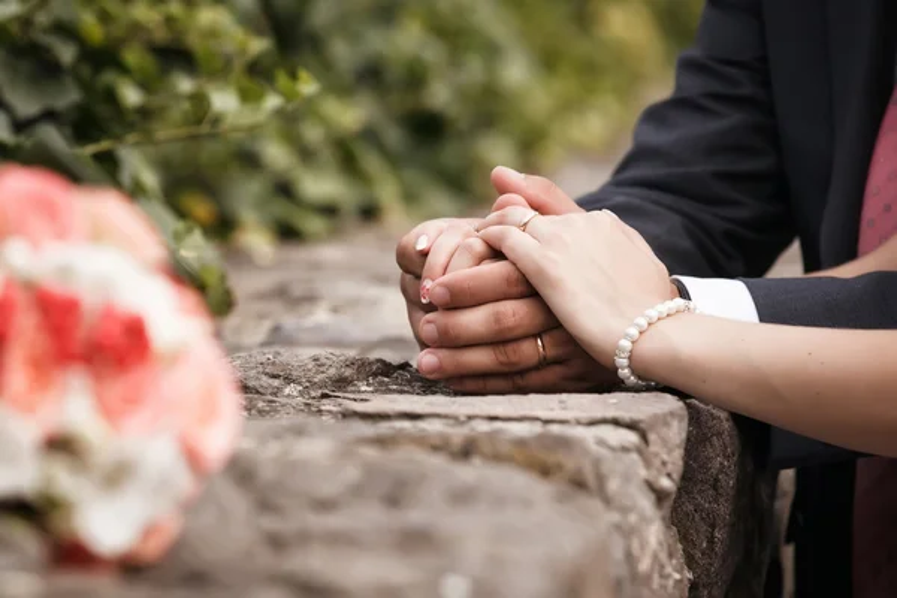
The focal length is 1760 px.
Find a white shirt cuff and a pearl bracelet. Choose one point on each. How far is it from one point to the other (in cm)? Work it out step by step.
White shirt cuff: at (721, 298), depth ≈ 107.1 cm
Pearl bracelet: at (637, 332), depth ≈ 98.4 cm
Gap in the image plane ≈ 6.3 cm
Depth gap = 107.1 - 98.4 = 8.7 cm
Distance = sqrt(gap in the image plane^2 + depth gap^2) = sqrt(6.3^2 + 8.7^2) = 10.7 cm
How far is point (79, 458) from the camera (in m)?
0.68
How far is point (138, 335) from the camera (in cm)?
68.9
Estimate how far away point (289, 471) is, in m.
0.78
